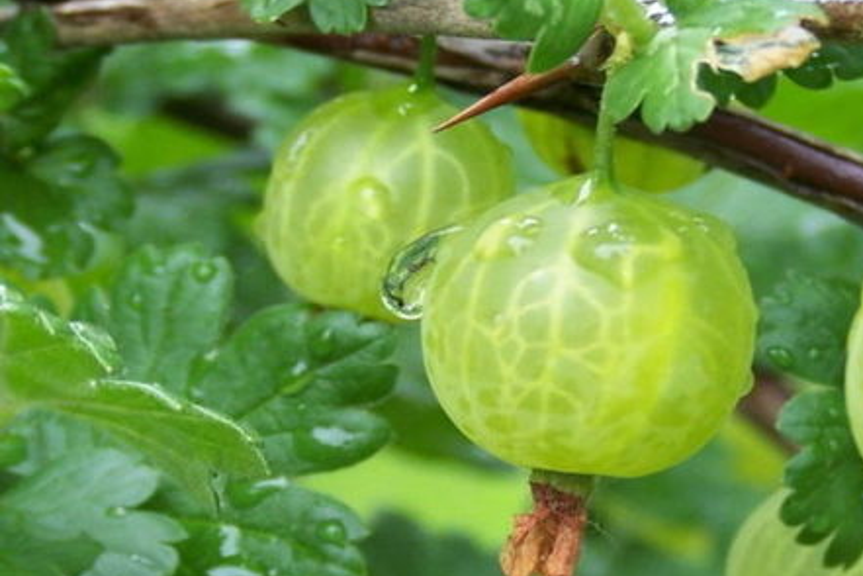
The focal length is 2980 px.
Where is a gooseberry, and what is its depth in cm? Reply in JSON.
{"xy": [588, 345], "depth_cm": 15.3}
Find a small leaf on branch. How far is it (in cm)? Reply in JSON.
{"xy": [828, 479], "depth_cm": 18.1}
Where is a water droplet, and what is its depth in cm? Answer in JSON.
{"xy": [411, 275], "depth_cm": 17.4}
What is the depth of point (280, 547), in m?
0.18
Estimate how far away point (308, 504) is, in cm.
18.4
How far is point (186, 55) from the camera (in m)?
0.27
